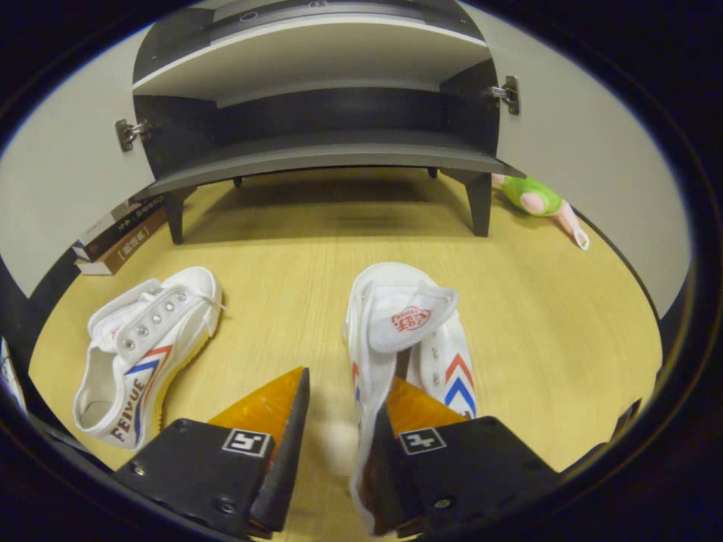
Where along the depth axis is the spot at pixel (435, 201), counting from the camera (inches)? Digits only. 15.1
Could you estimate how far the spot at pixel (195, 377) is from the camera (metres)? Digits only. 0.151
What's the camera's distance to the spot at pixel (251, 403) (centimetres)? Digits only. 9.1
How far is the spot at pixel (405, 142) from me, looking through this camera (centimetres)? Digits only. 25.9
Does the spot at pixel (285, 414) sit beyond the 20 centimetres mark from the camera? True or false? False.
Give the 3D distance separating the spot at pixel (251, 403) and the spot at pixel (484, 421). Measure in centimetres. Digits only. 10.6
